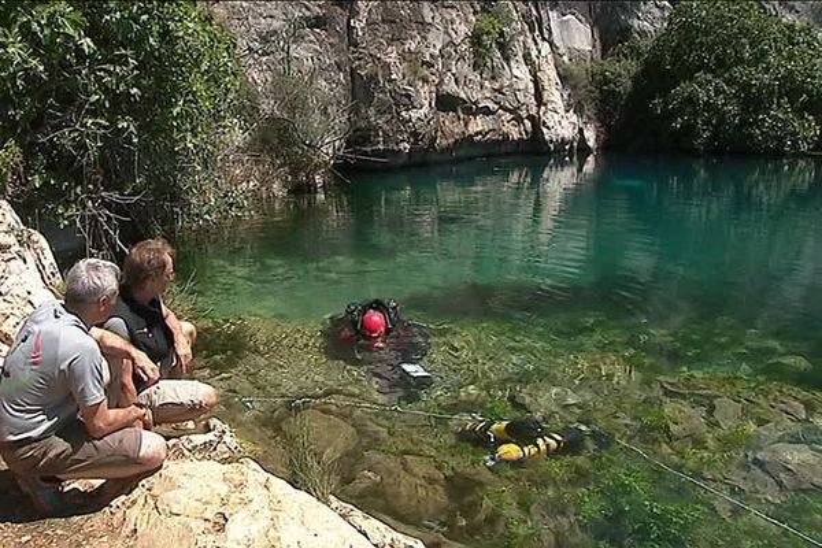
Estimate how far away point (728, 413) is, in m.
7.98
